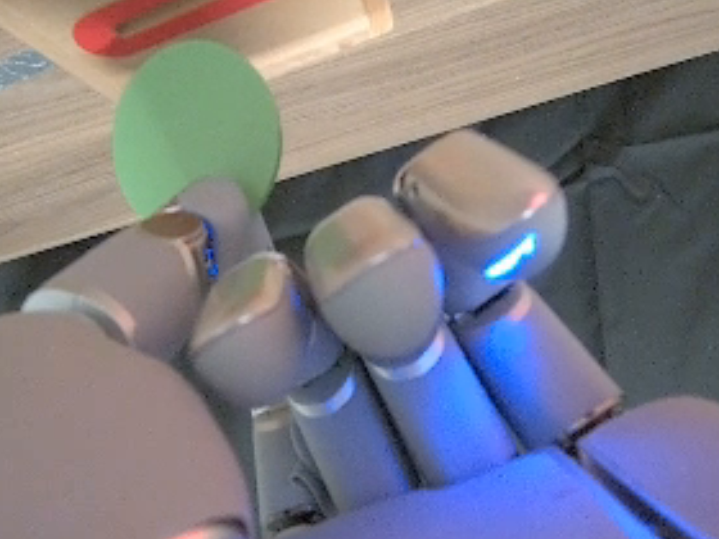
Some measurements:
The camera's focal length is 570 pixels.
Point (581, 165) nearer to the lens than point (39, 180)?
No.
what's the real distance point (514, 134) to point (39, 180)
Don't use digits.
Three hundred ninety-six millimetres.
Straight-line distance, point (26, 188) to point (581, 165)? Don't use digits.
Four hundred fifty-eight millimetres.
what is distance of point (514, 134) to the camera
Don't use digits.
Five hundred thirty-eight millimetres.
